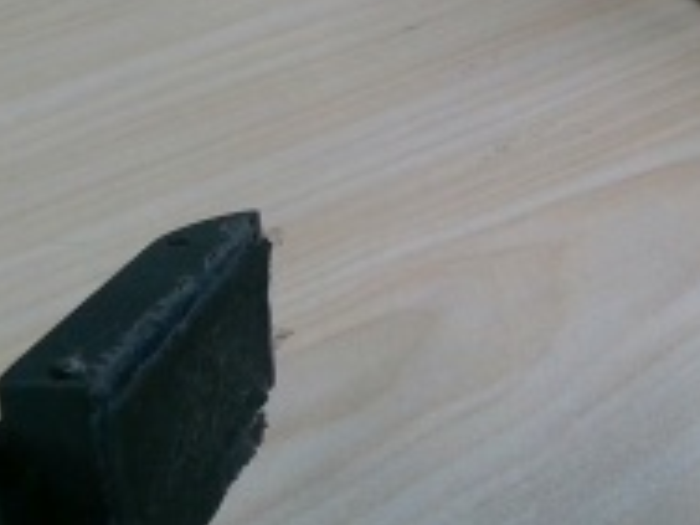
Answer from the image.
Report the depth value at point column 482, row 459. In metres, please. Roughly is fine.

It's 0.15 m away.

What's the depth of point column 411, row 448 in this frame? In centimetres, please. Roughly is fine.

The camera is 16 cm from point column 411, row 448.

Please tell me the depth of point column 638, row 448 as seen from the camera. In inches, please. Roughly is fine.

Estimated at 6 in.

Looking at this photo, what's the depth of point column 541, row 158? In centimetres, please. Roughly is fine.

Roughly 20 cm.

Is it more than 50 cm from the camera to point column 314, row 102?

nope

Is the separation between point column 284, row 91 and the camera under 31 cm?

yep

